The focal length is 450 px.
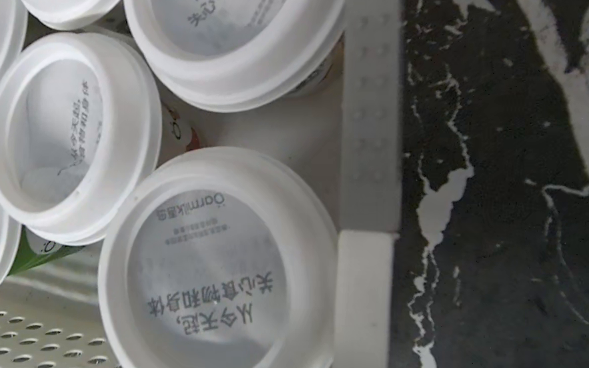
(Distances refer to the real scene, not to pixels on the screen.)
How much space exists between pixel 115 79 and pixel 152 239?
0.051m

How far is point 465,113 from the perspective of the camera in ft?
0.589

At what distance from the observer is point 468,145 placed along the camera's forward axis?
17.9 cm

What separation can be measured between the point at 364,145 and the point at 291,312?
0.041 meters

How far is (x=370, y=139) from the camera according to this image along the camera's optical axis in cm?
10.4

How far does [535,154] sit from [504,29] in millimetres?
42

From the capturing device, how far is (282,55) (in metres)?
0.120

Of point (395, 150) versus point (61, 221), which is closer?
point (395, 150)

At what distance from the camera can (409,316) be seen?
18.2cm

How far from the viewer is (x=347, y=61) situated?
107 millimetres

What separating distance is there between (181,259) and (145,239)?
13 millimetres

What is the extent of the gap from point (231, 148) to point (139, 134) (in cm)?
3.2

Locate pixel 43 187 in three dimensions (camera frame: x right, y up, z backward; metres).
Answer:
(-0.090, -0.001, -0.146)

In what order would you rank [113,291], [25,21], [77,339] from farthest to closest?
[77,339] > [25,21] > [113,291]

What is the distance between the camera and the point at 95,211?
0.135 meters

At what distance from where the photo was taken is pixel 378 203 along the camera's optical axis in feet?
0.338

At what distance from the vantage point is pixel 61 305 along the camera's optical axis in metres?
0.224

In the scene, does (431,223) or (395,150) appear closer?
(395,150)

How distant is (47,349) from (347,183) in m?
0.160

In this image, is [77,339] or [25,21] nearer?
[25,21]

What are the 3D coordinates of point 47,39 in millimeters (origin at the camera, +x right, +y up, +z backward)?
(-88, 48, -144)

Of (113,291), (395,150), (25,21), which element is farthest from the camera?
(25,21)

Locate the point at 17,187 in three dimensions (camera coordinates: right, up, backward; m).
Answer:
(-0.101, -0.001, -0.146)
